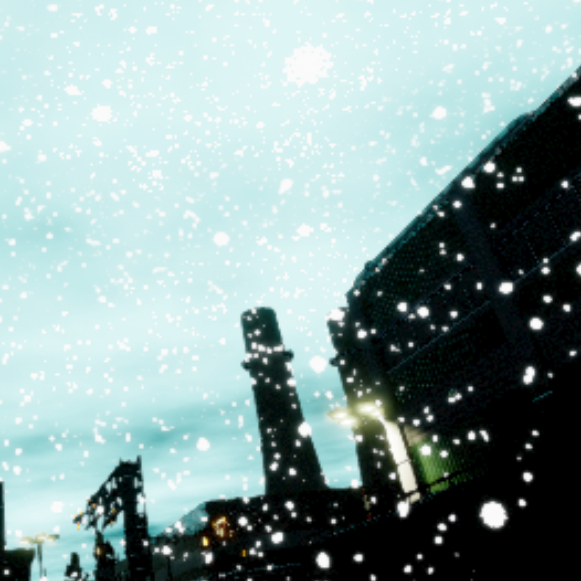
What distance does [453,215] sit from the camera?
27098mm

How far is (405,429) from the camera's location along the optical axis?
30.2m

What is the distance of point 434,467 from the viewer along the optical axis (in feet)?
94.3

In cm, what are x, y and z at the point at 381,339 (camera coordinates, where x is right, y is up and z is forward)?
(342, -181, 3165)

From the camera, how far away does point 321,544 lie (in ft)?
84.3

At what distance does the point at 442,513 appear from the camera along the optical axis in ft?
66.0

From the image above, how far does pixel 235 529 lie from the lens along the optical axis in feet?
135

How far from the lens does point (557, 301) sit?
76.4 ft

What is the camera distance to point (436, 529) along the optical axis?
2039 centimetres

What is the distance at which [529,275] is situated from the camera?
952 inches
